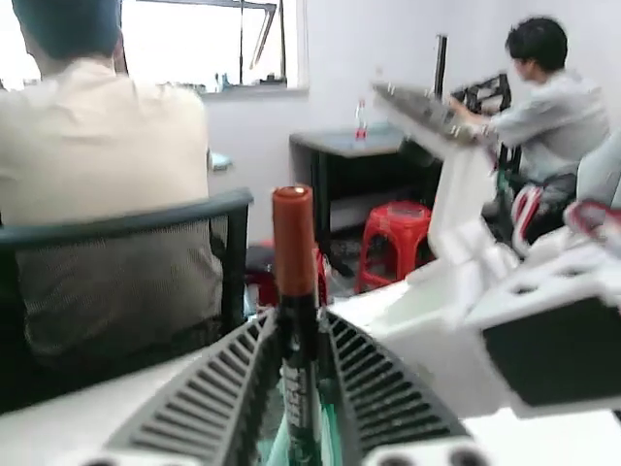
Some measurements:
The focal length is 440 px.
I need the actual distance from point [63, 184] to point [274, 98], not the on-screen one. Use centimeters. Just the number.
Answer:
188.5
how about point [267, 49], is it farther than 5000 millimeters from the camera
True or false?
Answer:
false
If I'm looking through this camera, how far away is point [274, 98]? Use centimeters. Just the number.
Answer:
241.9
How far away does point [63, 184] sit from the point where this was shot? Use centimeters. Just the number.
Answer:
67.1
